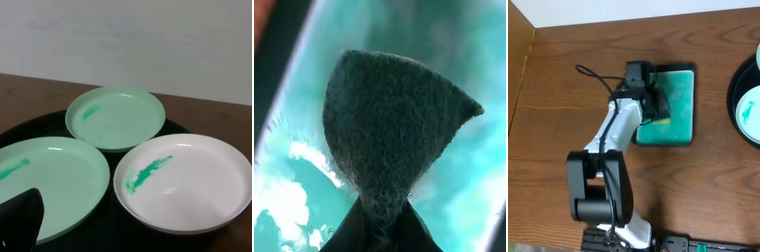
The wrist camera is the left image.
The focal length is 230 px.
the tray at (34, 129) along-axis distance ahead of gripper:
29.6 centimeters
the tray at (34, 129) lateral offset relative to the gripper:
21.3 centimeters left
